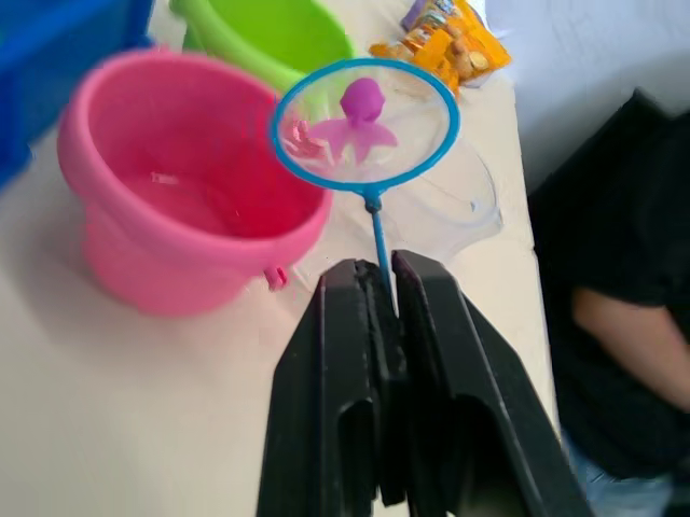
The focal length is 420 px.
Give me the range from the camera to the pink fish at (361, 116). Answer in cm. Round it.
18
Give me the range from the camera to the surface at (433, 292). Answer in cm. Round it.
7
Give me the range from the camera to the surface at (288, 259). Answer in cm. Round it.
18
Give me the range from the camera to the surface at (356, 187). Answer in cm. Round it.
16
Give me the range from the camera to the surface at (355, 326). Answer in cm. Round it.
7
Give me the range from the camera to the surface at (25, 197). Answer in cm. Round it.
22
